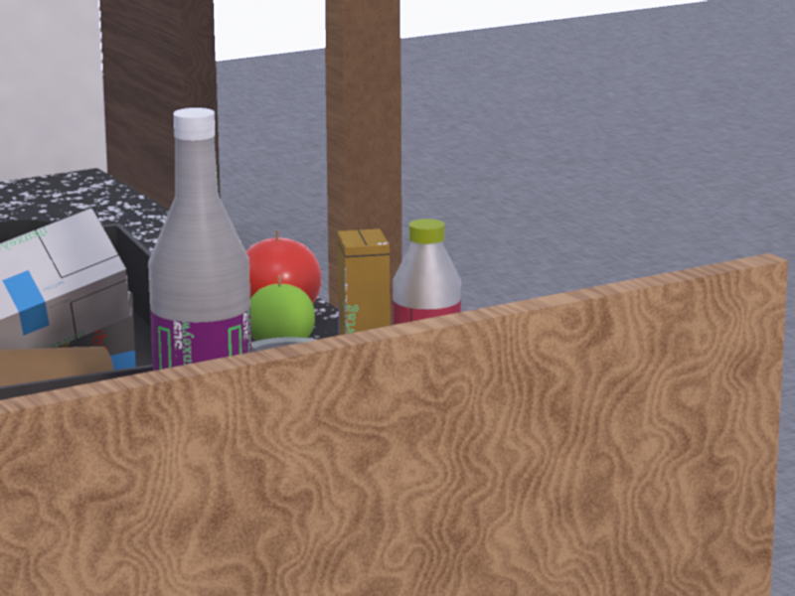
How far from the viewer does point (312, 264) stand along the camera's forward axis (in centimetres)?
212.0

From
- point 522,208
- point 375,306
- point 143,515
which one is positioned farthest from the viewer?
point 522,208

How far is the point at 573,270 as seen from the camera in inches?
193.40

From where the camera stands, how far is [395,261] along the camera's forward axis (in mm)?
3716

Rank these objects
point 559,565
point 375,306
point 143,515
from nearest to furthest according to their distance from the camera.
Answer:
point 143,515
point 559,565
point 375,306

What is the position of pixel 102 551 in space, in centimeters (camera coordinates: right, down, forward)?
(-17.8, 15.4, 136.0)

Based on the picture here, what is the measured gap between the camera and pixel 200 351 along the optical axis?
1.685 m

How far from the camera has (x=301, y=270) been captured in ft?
6.911

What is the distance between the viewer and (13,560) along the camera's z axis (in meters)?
1.331

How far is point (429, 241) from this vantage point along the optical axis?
1866 millimetres

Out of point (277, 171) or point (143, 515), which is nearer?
point (143, 515)

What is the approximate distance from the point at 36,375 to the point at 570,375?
51.3 centimetres

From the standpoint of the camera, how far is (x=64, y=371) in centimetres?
182.6

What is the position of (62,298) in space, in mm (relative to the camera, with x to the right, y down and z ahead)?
(-277, 0, 1855)

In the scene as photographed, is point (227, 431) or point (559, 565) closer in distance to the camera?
point (227, 431)

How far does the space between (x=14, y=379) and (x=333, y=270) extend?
1.920m

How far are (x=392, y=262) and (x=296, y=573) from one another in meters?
2.290

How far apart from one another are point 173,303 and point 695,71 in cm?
524.7

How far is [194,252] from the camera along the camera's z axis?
5.473ft

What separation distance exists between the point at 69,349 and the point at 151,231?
581 mm

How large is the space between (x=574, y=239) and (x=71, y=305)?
3.334m

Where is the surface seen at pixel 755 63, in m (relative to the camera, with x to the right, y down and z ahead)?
(1.095, -0.719, 6.870)

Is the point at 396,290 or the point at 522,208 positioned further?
the point at 522,208
